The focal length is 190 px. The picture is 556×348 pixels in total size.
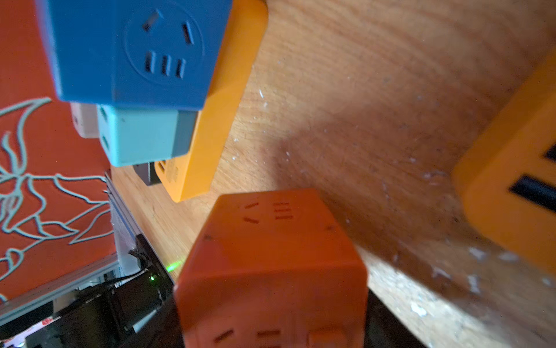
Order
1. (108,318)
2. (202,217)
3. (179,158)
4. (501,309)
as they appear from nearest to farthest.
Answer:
(501,309), (179,158), (202,217), (108,318)

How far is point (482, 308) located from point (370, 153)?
0.239 ft

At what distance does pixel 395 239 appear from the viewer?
3.75 inches

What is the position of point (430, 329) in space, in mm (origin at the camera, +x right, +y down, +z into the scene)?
(76, 71, 93)

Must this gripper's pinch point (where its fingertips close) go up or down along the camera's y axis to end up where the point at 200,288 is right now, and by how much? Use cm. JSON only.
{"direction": "up", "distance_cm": 1.7}

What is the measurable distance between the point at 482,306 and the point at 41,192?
0.673m

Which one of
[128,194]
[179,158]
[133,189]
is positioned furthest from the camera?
[128,194]

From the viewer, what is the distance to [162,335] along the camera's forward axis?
0.209 feet

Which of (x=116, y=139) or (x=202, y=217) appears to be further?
(x=202, y=217)

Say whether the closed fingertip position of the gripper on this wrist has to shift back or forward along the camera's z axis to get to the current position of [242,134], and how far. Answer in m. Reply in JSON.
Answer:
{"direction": "forward", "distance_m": 0.054}

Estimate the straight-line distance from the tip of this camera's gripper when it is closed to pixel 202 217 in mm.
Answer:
141

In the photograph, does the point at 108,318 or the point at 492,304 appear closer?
the point at 492,304

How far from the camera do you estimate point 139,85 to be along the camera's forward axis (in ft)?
0.280

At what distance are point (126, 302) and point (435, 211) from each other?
1.317ft

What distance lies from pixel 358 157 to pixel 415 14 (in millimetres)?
57

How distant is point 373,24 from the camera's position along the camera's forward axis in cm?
8.4

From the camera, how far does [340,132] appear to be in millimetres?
102

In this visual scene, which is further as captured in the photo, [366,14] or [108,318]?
[108,318]

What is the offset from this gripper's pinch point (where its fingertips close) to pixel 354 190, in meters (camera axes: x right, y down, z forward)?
(0.043, -0.041, 0.008)

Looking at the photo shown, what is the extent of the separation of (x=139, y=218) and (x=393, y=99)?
43.1cm

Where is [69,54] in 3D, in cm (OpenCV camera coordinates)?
(-7.0, -3.7, 6.7)

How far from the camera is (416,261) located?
91 millimetres

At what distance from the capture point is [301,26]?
0.104 m

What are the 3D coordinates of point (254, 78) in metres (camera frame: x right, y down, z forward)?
(-0.012, -0.058, 0.131)

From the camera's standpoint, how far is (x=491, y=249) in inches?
2.94

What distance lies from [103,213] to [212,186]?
0.542 metres

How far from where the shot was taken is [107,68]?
0.075 meters
